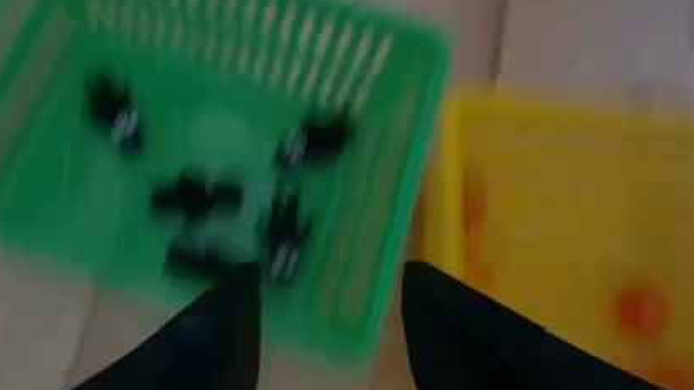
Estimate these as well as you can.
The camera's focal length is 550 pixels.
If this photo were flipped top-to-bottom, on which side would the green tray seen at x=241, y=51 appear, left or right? left
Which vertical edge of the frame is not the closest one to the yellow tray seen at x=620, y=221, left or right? left
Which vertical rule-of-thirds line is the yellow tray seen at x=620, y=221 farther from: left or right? left
